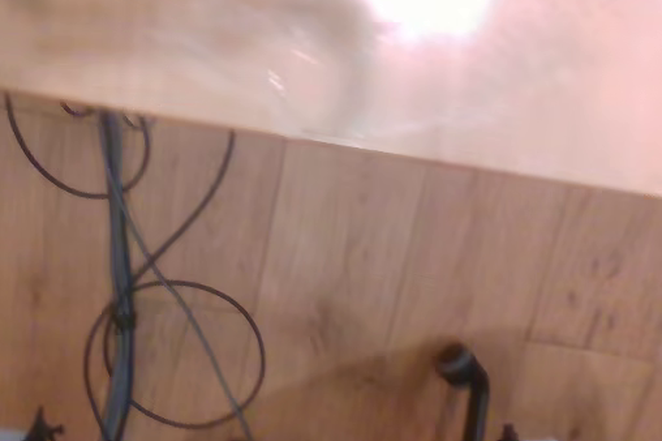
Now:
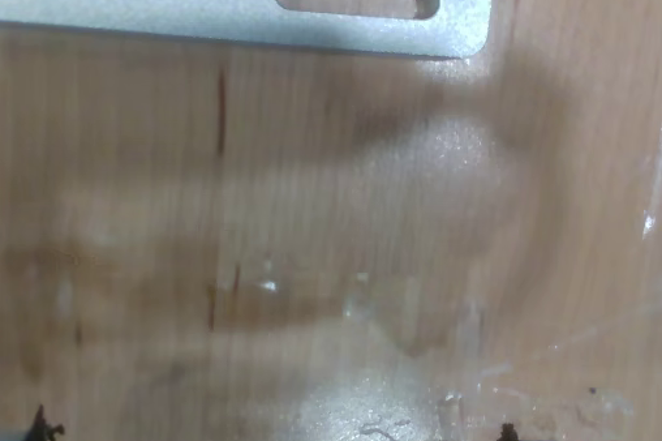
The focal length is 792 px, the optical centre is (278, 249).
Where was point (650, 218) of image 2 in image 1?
out of view
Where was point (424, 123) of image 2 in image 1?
out of view
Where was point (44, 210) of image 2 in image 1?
out of view
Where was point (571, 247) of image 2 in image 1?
out of view
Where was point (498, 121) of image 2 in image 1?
out of view
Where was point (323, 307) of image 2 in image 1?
out of view
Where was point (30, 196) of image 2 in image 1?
out of view
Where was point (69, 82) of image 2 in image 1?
out of view
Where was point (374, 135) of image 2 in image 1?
out of view
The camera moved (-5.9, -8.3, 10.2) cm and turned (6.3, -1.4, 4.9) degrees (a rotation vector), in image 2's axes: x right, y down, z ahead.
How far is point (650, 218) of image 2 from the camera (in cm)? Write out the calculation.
Same point in image 1: out of view, so can't triangulate
Depth ≈ 17.1 cm
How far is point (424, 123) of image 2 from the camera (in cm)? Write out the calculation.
Same point in image 1: out of view, so can't triangulate
Depth ≈ 16.4 cm
